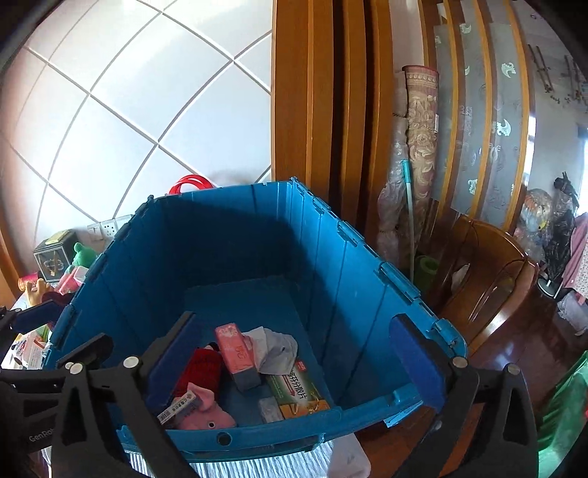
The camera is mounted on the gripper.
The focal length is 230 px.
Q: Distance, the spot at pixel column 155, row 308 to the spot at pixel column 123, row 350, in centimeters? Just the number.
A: 16.6
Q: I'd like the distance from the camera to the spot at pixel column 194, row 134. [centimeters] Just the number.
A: 69.8
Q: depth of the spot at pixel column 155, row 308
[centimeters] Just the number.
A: 39.5
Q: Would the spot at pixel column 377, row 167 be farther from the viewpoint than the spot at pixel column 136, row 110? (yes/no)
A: Yes
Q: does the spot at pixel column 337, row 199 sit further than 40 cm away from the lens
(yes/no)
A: Yes
